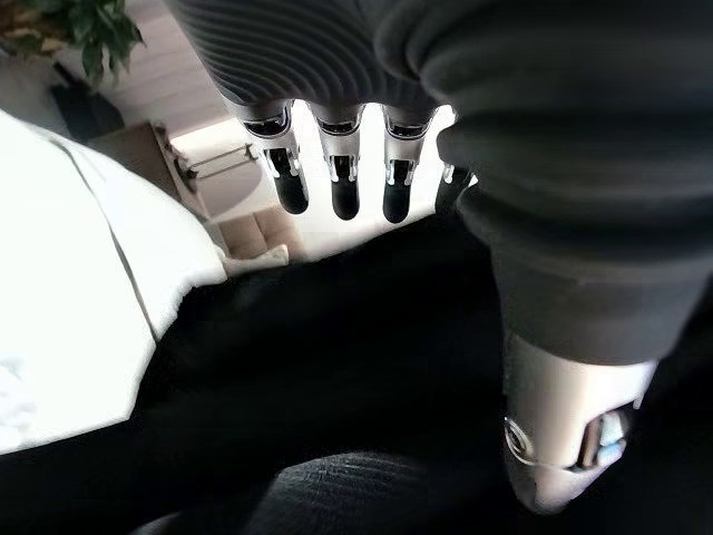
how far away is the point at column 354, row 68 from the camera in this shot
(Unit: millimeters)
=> Approximately 79 mm
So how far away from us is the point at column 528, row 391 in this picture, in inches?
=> Approximately 2.9 in
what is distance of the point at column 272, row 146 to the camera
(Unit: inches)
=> Approximately 5.6 in
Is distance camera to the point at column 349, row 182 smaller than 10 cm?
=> No
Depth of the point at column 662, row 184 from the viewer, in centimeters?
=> Approximately 4.8 cm
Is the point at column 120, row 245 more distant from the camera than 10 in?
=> Yes
